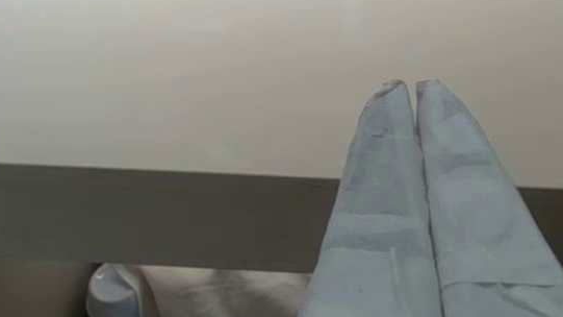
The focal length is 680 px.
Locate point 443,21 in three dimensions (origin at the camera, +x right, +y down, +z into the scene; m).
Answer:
(0.112, -0.095, 0.458)

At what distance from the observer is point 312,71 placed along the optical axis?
1.405 feet

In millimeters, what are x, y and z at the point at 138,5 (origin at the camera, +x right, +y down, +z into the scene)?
(-100, -109, 497)

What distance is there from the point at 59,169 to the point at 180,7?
160 millimetres

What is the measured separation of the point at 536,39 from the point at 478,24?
0.041m

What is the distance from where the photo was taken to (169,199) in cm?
39.6

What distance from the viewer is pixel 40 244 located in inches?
17.88

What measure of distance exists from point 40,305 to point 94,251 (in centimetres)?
25.3

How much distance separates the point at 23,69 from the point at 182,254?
0.156 metres

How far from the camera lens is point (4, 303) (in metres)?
0.608

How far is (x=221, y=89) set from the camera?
1.387 ft

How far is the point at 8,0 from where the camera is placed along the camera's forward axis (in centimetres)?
51.2

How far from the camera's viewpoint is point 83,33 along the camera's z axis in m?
0.476

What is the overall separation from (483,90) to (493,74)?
0.017 m

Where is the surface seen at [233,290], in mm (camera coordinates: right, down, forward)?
(-47, 135, 710)

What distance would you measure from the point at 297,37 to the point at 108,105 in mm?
130

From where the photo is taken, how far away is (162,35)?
18.40 inches

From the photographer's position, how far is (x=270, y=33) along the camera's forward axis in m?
0.461
